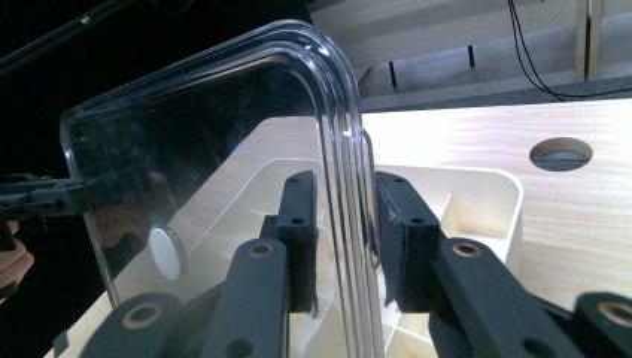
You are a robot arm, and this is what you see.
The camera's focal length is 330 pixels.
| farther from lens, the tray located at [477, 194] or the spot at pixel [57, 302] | The spot at pixel [57, 302]. |
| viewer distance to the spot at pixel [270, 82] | 14.4 centimetres. |
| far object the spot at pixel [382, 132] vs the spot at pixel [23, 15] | The spot at pixel [23, 15]. |
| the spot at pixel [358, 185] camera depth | 9.4 centimetres. |
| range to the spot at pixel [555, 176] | 30.2 centimetres. |
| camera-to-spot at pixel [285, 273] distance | 6.3 centimetres. |
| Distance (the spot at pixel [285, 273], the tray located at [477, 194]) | 24.5 centimetres. |
